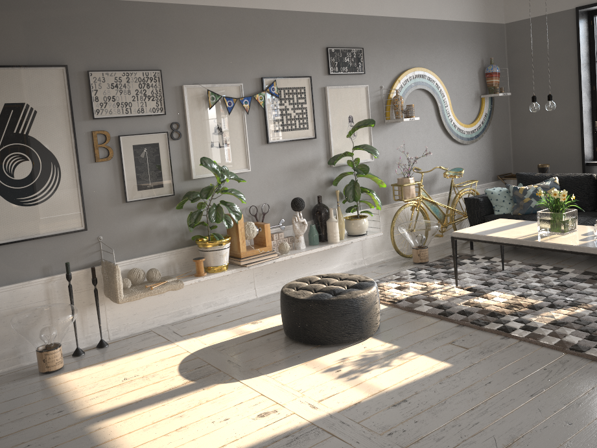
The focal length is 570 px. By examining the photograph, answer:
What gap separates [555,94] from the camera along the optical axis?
705 cm

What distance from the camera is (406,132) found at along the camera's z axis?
21.0 ft

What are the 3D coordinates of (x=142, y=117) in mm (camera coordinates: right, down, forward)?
(-1248, -856, 4524)

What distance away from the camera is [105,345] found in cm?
438

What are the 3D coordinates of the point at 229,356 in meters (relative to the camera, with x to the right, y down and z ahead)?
(-0.47, 0.90, 4.00)

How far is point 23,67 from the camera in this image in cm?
392

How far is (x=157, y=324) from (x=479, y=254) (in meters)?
3.45

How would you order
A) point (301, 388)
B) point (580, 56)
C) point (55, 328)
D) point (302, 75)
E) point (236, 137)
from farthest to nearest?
point (580, 56) > point (302, 75) > point (236, 137) > point (55, 328) > point (301, 388)

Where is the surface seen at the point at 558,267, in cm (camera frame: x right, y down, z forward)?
(240, 40, 540)

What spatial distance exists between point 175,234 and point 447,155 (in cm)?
360

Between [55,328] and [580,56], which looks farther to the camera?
[580,56]

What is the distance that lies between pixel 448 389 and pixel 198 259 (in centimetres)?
224

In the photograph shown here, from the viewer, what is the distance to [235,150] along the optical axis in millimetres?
5048

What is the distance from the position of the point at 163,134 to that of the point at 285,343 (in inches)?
76.0

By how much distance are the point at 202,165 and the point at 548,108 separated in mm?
2744

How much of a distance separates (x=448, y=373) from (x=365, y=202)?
2.56m

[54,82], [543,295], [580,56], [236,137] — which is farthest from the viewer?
[580,56]

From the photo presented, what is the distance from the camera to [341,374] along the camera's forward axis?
3.58m

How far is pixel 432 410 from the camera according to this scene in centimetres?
307

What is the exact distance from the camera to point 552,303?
176 inches

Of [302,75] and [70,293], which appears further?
[302,75]

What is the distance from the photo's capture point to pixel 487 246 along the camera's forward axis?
6.52m

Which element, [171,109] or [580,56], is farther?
[580,56]
